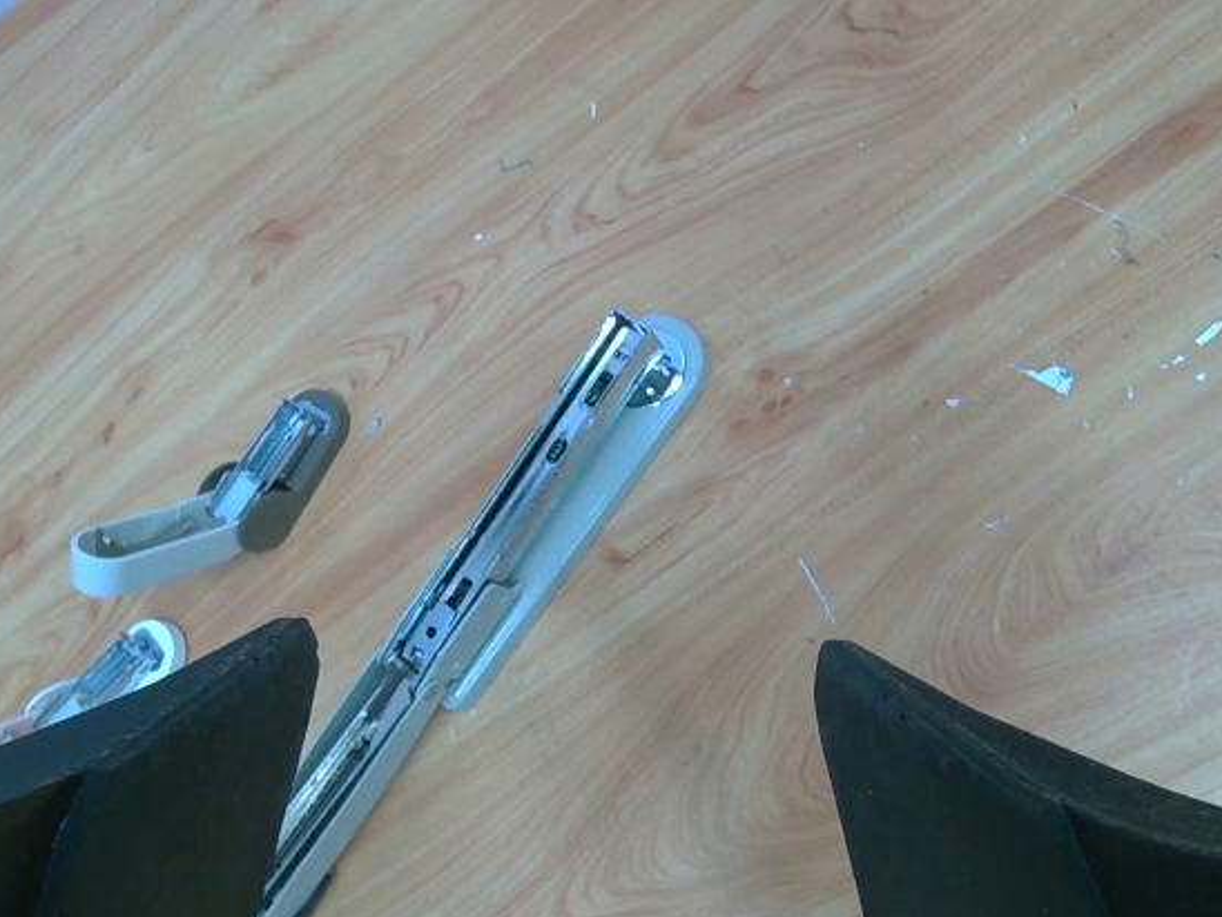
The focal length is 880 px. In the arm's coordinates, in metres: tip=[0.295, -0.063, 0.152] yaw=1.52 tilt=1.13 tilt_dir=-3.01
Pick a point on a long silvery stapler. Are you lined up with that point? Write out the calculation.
Long silvery stapler: pixel (636, 382)
Where the gripper would land if lowered vertically: (718, 696)
Error right in the image ≈ -0.022 m
Error up in the image ≈ 0.100 m
Image right, in the arm's axes = (cos(yaw), sin(yaw)) = (cos(1.52), sin(1.52)) = (0.051, 0.999)
Image up, in the arm's axes = (-sin(yaw), cos(yaw)) = (-0.999, 0.051)
Move = error right × image right + error up × image up = -0.022 × (0.051, 0.999) + 0.100 × (-0.999, 0.051) = (-0.101, -0.017) m
Goal = tip + move = (0.295, -0.063) + (-0.101, -0.017) = (0.194, -0.080) m
Length of the move = √((-0.101)² + (-0.017)²) = 0.102 m
Lined up (within 0.02 m)? 0.102 ≥ 0.02, so no
